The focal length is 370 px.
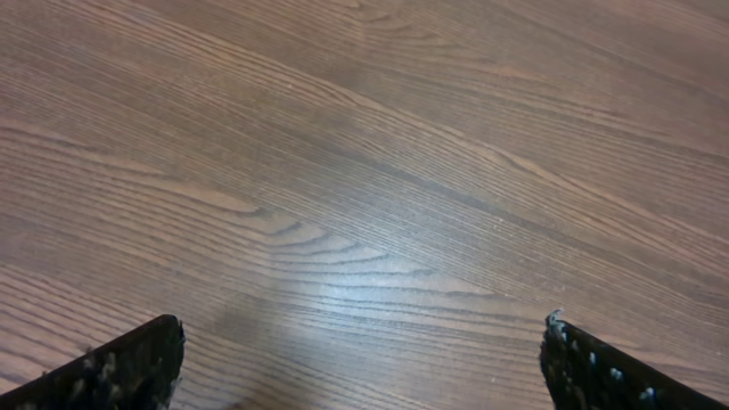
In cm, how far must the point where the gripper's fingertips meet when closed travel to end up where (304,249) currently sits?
27.1

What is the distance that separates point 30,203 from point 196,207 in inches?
5.54

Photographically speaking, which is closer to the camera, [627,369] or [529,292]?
[627,369]

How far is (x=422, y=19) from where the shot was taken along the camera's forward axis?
0.467 meters

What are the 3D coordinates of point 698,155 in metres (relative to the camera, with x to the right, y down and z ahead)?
(0.445, -0.068, 0.490)

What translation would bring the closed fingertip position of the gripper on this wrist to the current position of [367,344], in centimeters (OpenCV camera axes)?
(0.2, 9.6, 25.2)

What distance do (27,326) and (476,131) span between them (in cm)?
46.9

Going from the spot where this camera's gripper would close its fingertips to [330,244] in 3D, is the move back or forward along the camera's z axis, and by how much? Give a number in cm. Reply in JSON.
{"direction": "forward", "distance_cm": 27.1}

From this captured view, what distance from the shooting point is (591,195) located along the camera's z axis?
1.444ft

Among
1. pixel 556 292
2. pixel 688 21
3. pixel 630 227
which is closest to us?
pixel 556 292

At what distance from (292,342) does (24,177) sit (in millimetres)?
285

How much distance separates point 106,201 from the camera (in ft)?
1.113

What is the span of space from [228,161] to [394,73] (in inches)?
8.47

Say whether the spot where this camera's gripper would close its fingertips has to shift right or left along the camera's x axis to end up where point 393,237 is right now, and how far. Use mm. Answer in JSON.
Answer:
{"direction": "right", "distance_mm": 29}

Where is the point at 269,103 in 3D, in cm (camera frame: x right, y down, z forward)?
(-10.3, -11.0, 39.6)

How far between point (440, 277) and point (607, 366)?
0.312 meters

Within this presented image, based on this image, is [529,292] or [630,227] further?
[630,227]

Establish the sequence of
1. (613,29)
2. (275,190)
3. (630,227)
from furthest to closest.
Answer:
(613,29), (630,227), (275,190)

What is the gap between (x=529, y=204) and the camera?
42.1 cm

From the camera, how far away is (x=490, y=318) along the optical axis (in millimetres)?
375

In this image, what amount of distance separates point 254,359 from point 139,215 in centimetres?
16.9

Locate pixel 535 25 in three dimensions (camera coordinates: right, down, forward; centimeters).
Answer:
(23.2, -24.6, 50.1)

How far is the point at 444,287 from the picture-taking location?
376 mm

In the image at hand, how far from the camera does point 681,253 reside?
44.0 cm

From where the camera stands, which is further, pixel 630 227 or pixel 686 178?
pixel 686 178

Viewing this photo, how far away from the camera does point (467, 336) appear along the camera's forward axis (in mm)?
366

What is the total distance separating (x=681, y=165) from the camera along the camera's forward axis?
479mm
